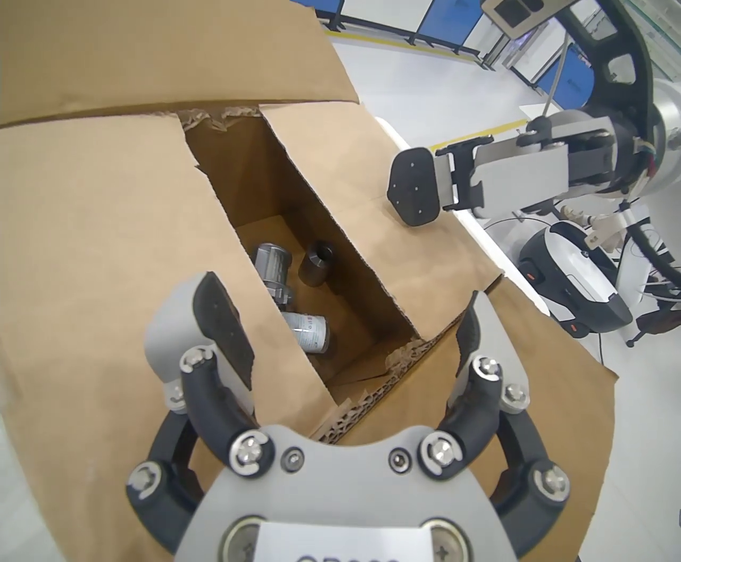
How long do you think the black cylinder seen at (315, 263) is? approx. 0.059m
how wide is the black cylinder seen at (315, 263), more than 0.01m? yep
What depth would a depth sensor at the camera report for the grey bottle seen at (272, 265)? approx. 0.272m
